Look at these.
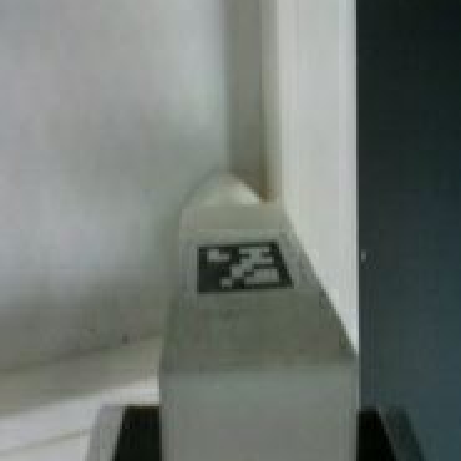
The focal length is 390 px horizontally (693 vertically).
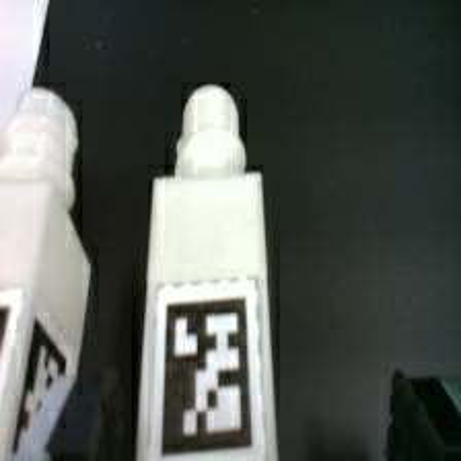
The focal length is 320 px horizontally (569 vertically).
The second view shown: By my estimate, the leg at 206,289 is 7.9 cm from the camera.
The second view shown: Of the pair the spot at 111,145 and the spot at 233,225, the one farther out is the spot at 111,145.
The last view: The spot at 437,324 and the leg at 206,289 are 8.5 cm apart.
